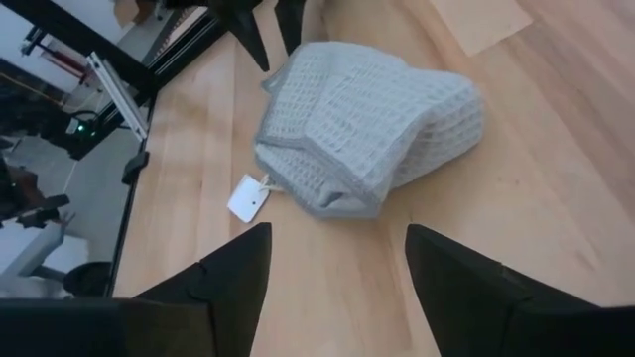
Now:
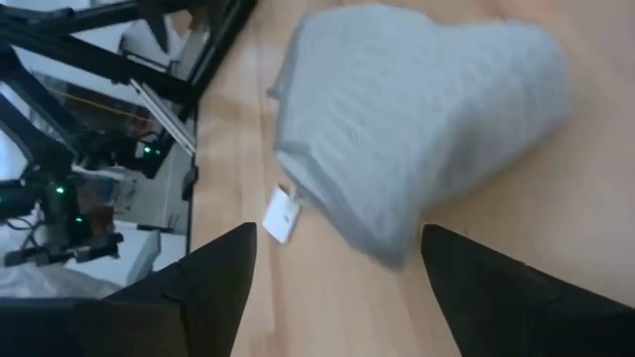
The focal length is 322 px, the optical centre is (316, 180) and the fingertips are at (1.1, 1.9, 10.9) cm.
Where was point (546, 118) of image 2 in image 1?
[471, 139]
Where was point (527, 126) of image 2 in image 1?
[458, 142]
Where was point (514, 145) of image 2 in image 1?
[451, 155]
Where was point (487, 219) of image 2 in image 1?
[423, 205]
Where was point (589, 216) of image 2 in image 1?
[490, 210]
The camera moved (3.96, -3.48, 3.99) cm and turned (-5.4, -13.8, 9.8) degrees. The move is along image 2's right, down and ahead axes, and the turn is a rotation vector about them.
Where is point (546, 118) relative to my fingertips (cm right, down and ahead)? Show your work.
Same point in image 1: (471, 139)
Lens distortion: small
With the camera's turn undone = (471, 139) rotated by (5.4, 13.8, -9.8) degrees = (572, 60)
Shift in y = 60 - 118 = -58 px
Pixels from centre = 60 - 180 = -120 px
Depth = (focal length * move down - pixels from centre * move ahead) / shift = (322 * (-3.48) - (-120) * 3.99) / (-58) = (-1120.56 - (-478.8)) / (-58) = -641.76 / (-58) = 11.1 cm
Right of the camera = (x - centre x) * depth / focal length = (546 - 316) * 11.1 / 322 = 7.9 cm
Down from the camera = (y - centre y) * depth / focal length = (118 - 180) * 11.1 / 322 = -2.1 cm
From the fingertips = (right, down, depth) - fingertips = (7.9, -2.1, 11.1) - (1.1, 1.9, 10.9) = (6.8, -4.0, 0.2) cm
Between the fingers? no
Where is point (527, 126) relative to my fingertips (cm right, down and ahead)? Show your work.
Same point in image 1: (458, 142)
Lens distortion: small
With the camera's turn undone = (458, 142) rotated by (5.4, 13.8, -9.8) degrees = (554, 67)
Shift in y = 67 - 126 = -59 px
Pixels from centre = 67 - 180 = -113 px
Depth = (focal length * move down - pixels from centre * move ahead) / shift = (322 * (-3.48) - (-113) * 3.99) / (-59) = (-1120.56 - (-450.87)) / (-59) = -669.69 / (-59) = 11.4 cm
Right of the camera = (x - centre x) * depth / focal length = (527 - 316) * 11.4 / 322 = 7.5 cm
Down from the camera = (y - centre y) * depth / focal length = (126 - 180) * 11.4 / 322 = -1.9 cm
From the fingertips = (right, down, depth) - fingertips = (7.5, -1.9, 11.4) - (1.1, 1.9, 10.9) = (6.4, -3.8, 0.5) cm
Between the fingers? no
